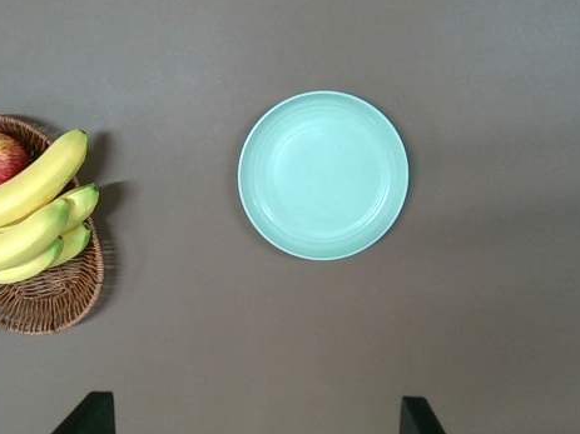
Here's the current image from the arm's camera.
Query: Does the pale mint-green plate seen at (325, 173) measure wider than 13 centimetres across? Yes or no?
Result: Yes.
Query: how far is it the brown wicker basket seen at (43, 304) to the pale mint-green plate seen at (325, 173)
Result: About 40.7 centimetres.
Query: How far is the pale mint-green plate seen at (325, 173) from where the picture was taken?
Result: About 58.9 centimetres.
